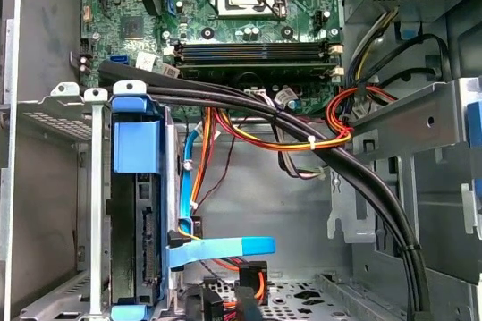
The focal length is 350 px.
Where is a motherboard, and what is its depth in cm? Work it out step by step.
Pixel: (238, 14)
Endpoints: (82, 28), (340, 28)
Span in the image = 340 - 82 = 258 px
Physical span ~ 24.3 cm
Depth = focal length * physical span / span in the image = 350 * 24.3 / 258 = 33.0 cm
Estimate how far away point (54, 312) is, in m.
0.188
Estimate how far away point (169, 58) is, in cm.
32.9
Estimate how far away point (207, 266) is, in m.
0.330
